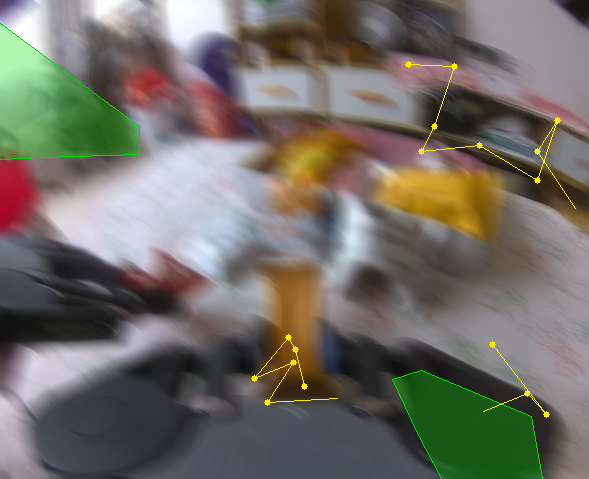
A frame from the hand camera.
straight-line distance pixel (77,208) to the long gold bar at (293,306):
1573 millimeters
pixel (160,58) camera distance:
1297 millimeters
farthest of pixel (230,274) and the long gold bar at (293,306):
Pixel (230,274)
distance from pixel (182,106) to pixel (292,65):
968 millimeters
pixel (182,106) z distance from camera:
1477 millimeters
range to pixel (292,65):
883 millimeters
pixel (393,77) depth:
759 millimeters
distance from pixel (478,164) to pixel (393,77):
708 millimeters
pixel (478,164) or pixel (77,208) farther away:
Pixel (77,208)
